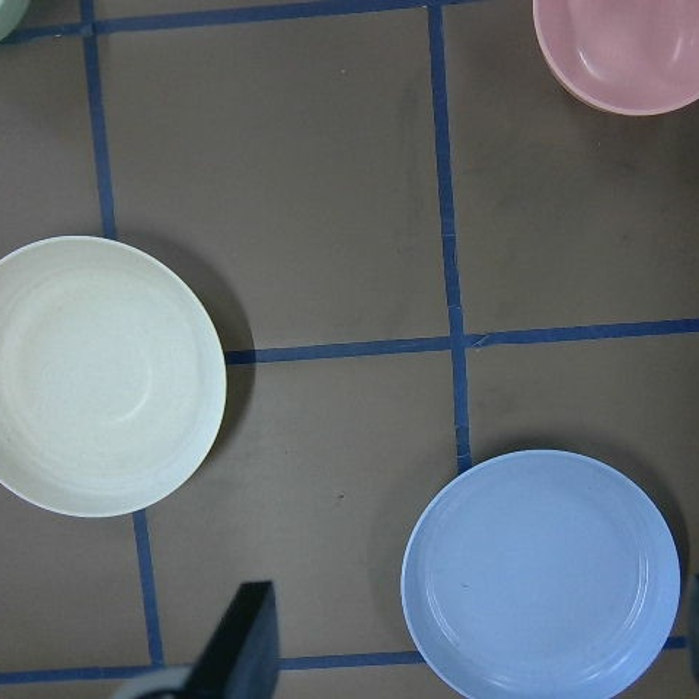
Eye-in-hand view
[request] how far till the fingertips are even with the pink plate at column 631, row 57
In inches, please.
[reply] 12.9 inches
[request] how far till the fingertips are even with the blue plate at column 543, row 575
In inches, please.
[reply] 13.3 inches
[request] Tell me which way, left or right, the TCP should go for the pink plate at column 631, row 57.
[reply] right
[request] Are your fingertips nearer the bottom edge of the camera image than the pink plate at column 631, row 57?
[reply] yes
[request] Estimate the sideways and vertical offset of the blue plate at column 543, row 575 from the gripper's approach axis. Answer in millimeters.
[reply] right by 74 millimeters, down by 145 millimeters
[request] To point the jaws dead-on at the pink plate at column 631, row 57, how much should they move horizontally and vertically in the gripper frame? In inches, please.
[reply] right by 5.0 inches, up by 9.1 inches
